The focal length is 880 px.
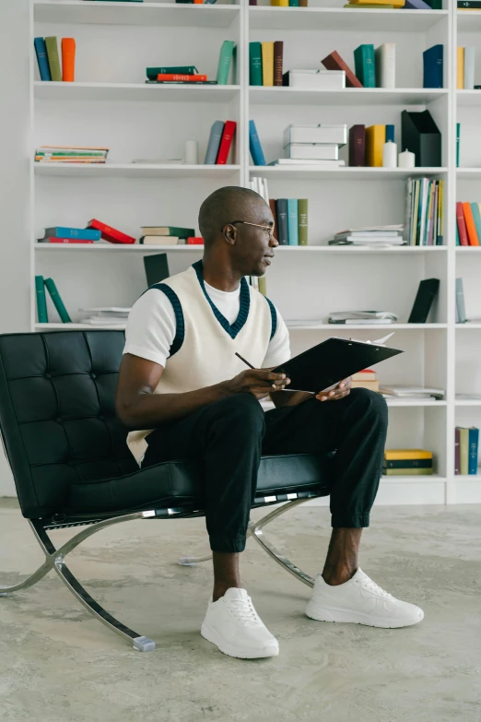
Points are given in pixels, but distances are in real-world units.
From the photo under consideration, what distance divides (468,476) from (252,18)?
2.31m

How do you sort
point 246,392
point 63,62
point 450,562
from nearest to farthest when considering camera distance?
point 246,392 < point 450,562 < point 63,62

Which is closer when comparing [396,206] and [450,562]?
[450,562]

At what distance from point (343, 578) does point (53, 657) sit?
2.40ft

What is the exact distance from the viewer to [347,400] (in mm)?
2191

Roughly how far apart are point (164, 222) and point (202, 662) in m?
2.60

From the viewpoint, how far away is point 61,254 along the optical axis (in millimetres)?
4113

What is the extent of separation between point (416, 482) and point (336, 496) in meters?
1.89

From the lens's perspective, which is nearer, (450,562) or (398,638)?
(398,638)

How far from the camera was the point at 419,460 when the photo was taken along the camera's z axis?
4074 mm

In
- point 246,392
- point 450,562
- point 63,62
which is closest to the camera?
point 246,392

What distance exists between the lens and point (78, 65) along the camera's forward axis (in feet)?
13.4

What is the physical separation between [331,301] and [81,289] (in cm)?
120

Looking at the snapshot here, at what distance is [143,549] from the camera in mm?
3072

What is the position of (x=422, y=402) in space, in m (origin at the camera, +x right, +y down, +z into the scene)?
(0.82, 0.19, 3.96)

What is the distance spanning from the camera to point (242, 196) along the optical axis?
2.36 metres

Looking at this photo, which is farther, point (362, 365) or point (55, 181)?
point (55, 181)

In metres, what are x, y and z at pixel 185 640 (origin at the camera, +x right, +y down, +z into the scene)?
(-0.13, 0.66, 2.09)

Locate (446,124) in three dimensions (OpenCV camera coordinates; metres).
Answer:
(0.94, -1.07, 3.99)

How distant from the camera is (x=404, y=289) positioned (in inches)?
169

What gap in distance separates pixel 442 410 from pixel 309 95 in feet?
5.14

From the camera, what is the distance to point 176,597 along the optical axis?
2465 millimetres

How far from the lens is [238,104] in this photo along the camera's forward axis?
154 inches
